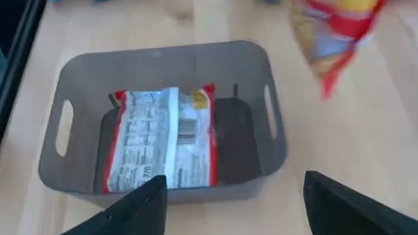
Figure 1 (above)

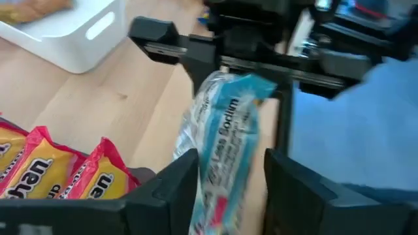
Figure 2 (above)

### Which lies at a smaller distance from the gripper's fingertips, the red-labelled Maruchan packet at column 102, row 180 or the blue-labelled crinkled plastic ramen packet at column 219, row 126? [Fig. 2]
the blue-labelled crinkled plastic ramen packet

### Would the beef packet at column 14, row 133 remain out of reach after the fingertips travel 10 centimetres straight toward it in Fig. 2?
yep

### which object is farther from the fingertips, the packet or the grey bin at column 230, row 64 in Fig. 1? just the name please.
the grey bin

